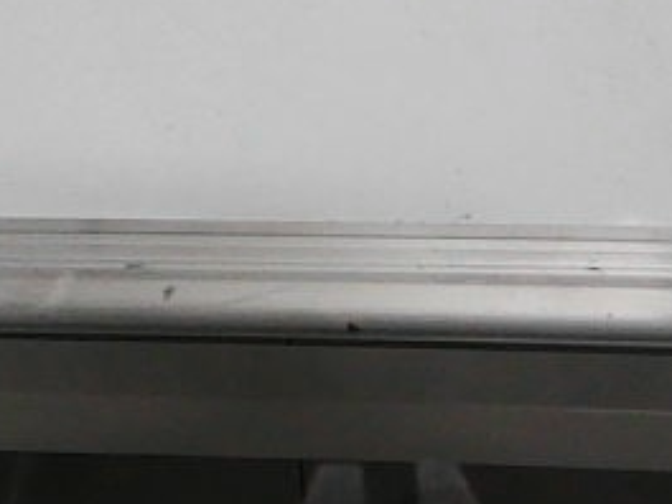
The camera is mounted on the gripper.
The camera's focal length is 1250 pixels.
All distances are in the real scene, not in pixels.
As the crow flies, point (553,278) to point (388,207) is 33 mm.
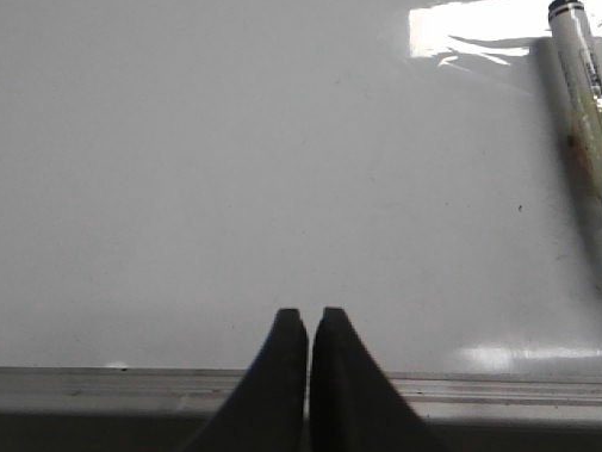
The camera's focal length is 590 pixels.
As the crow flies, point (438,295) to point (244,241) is 87 mm.
